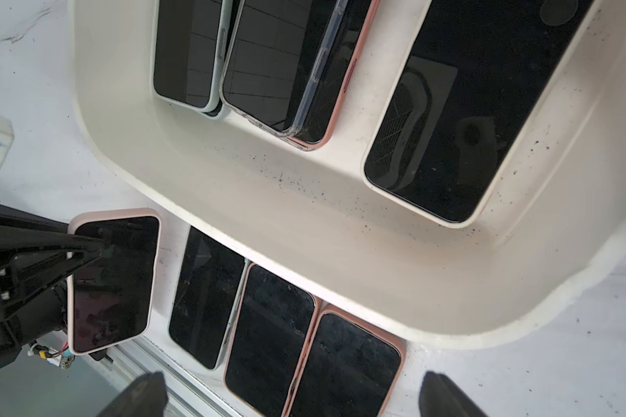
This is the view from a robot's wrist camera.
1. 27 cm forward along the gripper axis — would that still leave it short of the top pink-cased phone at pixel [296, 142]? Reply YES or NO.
NO
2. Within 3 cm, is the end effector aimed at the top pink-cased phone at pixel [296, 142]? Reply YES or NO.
YES
